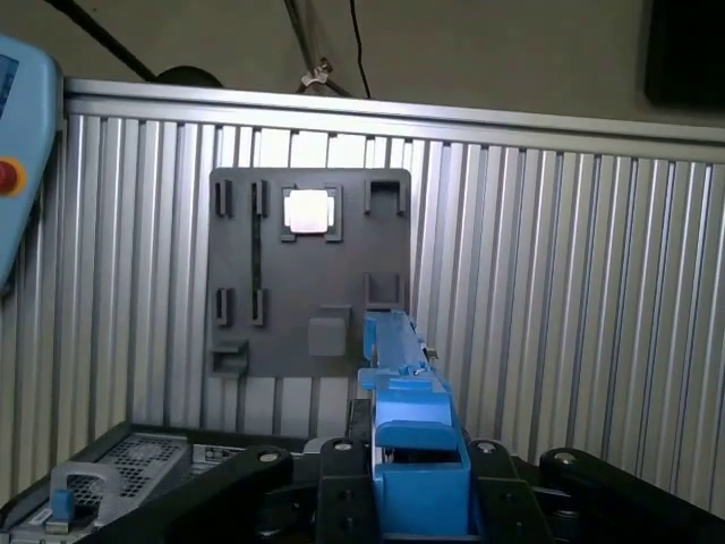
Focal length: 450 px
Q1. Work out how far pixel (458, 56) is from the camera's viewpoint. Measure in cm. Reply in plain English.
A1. From where the picture was taken, pixel (458, 56) is about 127.3 centimeters away.

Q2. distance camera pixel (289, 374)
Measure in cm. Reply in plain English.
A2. From the lens, pixel (289, 374) is about 46.7 centimeters away.

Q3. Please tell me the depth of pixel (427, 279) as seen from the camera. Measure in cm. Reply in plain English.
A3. Pixel (427, 279) lies at roughly 47.6 centimeters from the camera.

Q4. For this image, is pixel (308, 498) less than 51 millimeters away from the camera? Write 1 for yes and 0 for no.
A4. 0

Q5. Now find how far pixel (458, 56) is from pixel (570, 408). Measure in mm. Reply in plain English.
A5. From pixel (570, 408) to pixel (458, 56) it is 1110 millimeters.

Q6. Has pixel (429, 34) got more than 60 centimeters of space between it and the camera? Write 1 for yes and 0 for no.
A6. 1

